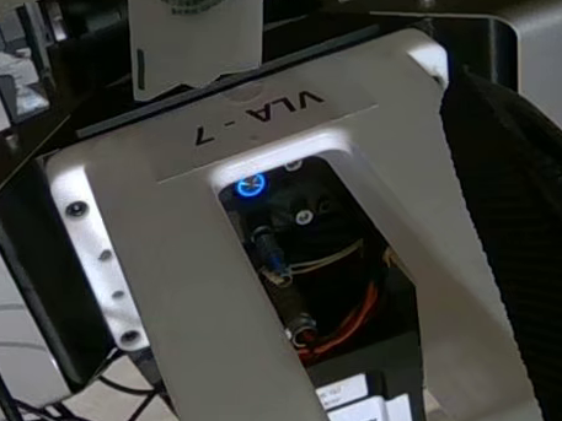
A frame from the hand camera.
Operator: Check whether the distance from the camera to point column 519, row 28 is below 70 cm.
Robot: Yes.
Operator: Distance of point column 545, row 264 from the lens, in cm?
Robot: I'd say 10.9 cm.
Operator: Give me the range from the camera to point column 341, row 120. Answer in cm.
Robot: Roughly 35.5 cm.
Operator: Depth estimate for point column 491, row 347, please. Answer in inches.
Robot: About 10.6 in.
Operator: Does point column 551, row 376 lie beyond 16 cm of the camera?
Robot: No.
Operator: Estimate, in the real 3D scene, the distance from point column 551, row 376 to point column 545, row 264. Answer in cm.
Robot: That's roughly 1.4 cm.
